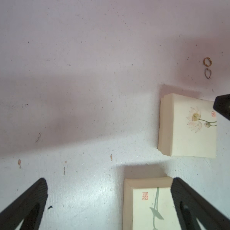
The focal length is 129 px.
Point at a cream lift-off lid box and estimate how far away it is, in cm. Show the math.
Position in the image: (187, 127)
Opposite edges: (186, 156), (190, 97)
Size in pixels = √((190 − 186)² + (156 − 97)²) = 59 px
True size ≈ 8.5 cm
Distance from the camera = focal length × true size / size in pixels = 129 × 8.5 / 59 = 18.6 cm
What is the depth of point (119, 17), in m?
0.22
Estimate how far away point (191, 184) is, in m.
0.23
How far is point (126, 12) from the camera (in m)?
0.22
